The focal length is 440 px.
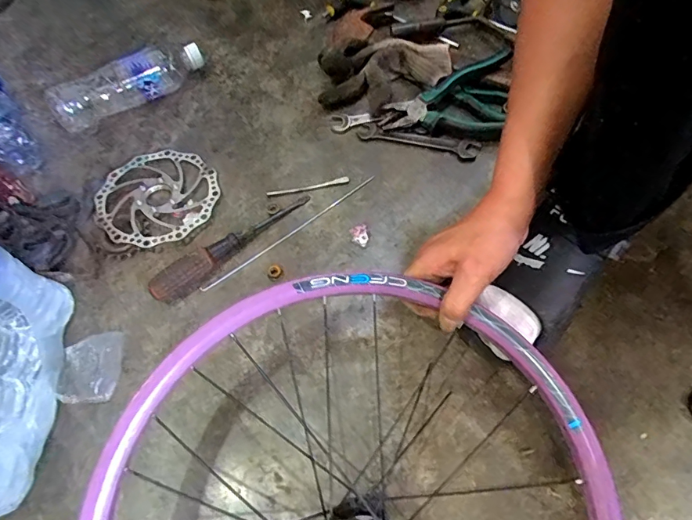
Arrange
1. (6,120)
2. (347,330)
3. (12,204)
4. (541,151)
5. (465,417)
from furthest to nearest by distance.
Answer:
(6,120), (12,204), (347,330), (465,417), (541,151)

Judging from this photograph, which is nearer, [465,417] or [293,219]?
[465,417]

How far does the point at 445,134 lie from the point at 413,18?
0.218 metres

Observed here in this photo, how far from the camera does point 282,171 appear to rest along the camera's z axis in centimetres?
58.3

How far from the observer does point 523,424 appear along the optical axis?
435mm

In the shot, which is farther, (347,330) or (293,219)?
(293,219)

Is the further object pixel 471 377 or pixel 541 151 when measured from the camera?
pixel 471 377

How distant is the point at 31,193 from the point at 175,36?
1.028ft

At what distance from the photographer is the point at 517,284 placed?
1.437 ft

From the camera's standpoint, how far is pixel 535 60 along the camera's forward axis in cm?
35.3

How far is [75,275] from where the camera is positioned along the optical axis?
0.527 m

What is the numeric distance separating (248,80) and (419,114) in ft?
0.876

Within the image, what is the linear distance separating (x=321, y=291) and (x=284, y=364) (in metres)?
0.133

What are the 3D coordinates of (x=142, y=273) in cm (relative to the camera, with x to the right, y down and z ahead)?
(-24.3, 1.6, 52.8)

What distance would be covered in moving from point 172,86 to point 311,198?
282 millimetres

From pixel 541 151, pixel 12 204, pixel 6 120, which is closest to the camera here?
pixel 541 151

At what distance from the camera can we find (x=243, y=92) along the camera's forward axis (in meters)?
0.652

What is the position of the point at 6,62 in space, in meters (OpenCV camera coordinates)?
(-0.524, -0.305, 0.686)

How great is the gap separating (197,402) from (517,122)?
1.338ft

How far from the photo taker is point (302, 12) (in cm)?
70.8

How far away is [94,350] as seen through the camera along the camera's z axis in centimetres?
48.5

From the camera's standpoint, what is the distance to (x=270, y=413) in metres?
0.453

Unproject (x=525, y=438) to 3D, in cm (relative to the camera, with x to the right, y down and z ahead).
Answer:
(17.3, 17.2, 42.8)
